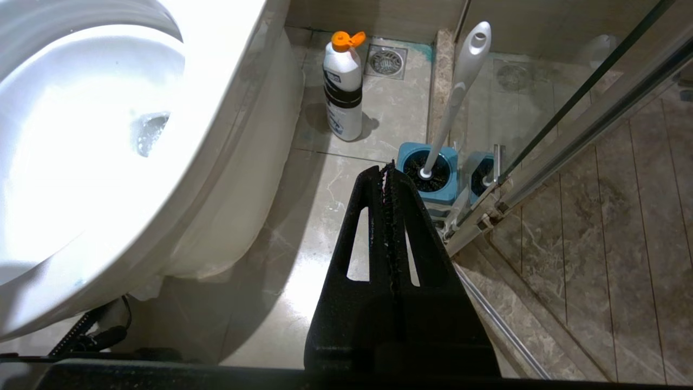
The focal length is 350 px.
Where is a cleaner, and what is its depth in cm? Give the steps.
Location: (342, 92)
Opposite edges: (323, 85), (362, 86)
Size in the image = sqrt((362 - 323)**2 + (86 - 85)**2) = 39 px
Real size ~ 6.9 cm
Distance = focal length * real size / size in the image = 350 * 6.9 / 39 = 61.9 cm
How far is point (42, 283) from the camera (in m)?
0.270
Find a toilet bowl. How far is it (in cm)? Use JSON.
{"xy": [82, 151], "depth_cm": 49.0}
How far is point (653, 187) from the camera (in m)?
0.707
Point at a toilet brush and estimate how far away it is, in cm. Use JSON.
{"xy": [459, 86], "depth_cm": 37.2}
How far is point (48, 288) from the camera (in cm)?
26.8
